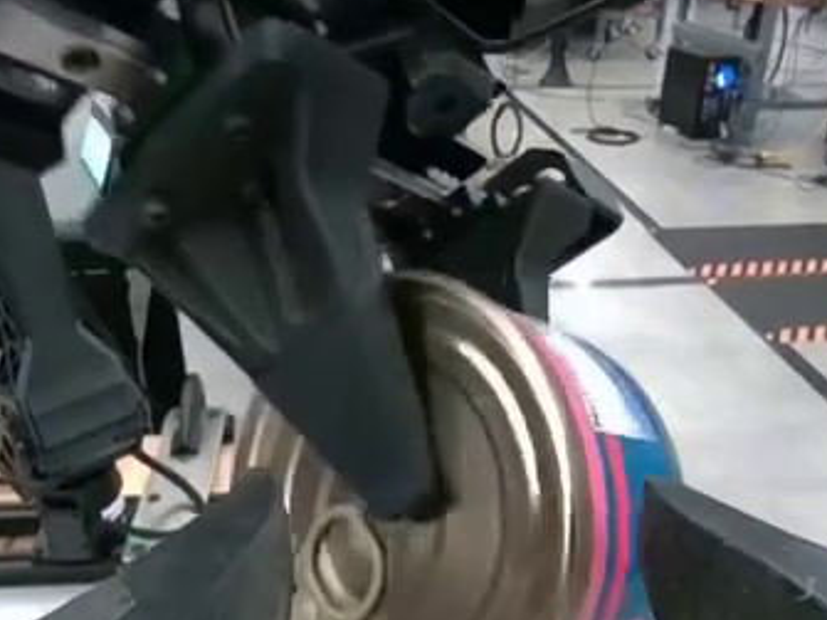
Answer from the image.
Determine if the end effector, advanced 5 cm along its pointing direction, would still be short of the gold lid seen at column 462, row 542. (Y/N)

N.

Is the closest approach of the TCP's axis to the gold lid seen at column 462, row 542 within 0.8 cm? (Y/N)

N.

